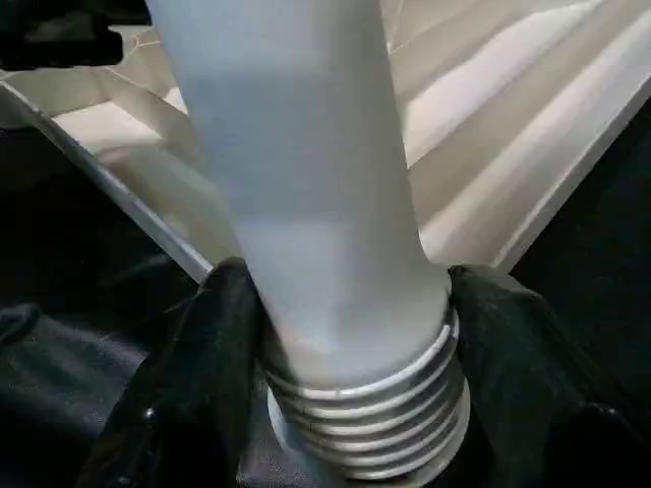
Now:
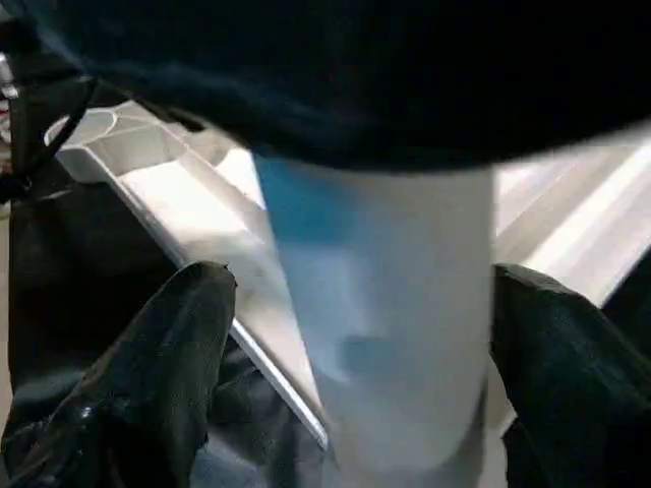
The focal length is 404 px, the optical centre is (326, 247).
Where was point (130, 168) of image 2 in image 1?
[60, 110]
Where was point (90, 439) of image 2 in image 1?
on the gripper
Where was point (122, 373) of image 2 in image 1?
on the gripper
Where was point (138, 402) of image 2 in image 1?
on the gripper
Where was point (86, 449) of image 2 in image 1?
on the gripper
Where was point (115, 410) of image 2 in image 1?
on the gripper
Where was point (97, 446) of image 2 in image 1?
on the gripper
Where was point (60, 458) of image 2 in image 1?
on the gripper
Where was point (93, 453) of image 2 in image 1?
on the gripper
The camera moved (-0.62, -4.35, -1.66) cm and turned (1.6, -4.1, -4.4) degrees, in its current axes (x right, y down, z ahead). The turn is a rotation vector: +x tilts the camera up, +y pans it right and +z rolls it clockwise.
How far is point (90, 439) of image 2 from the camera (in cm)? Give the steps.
Same point in image 1: it moves with the camera, so can't triangulate
Depth ≈ 5.3 cm
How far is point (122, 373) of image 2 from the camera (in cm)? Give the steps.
Same point in image 1: it moves with the camera, so can't triangulate
Depth ≈ 6.0 cm
